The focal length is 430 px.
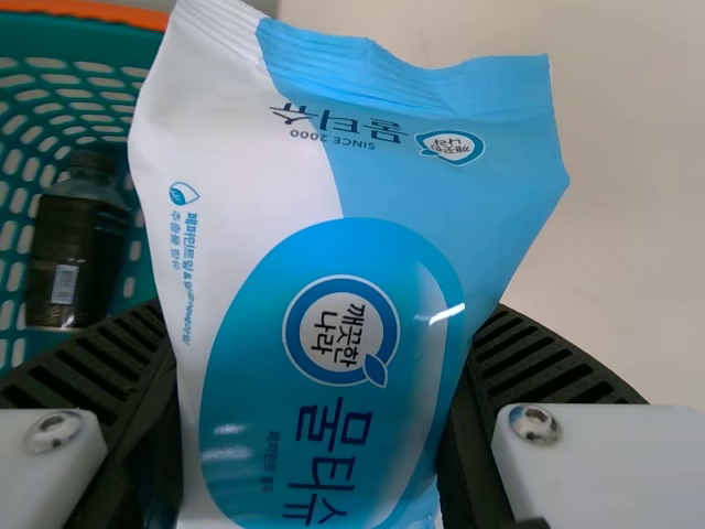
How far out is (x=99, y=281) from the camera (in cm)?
38.7

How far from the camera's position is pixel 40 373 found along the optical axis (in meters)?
0.081

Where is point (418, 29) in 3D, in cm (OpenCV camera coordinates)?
(5.0, -17.6, 32.9)

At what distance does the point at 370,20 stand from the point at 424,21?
42 millimetres

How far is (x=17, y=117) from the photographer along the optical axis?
1.168 ft

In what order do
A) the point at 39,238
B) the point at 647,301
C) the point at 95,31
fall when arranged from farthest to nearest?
the point at 39,238, the point at 647,301, the point at 95,31

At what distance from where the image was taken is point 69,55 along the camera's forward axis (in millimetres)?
306

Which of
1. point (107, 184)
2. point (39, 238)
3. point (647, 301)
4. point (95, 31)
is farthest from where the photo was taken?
point (107, 184)

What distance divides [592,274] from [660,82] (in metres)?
0.165

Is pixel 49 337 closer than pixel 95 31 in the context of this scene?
No

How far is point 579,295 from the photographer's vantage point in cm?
31.0

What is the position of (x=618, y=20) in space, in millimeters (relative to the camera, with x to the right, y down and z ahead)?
(211, -188, 338)

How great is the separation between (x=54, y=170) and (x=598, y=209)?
1.573ft

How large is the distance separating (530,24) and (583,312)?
225 millimetres

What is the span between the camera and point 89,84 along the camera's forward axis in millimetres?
338

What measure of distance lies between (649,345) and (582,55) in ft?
0.741

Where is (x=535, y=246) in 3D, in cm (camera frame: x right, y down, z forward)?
(13.4, -0.8, 31.3)

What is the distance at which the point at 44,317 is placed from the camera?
36.3 cm

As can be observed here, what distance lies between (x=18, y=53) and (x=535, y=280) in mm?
406

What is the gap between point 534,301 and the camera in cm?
30.8

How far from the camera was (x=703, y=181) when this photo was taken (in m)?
0.325

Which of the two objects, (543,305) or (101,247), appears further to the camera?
(101,247)

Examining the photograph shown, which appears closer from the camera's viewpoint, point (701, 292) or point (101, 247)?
point (701, 292)
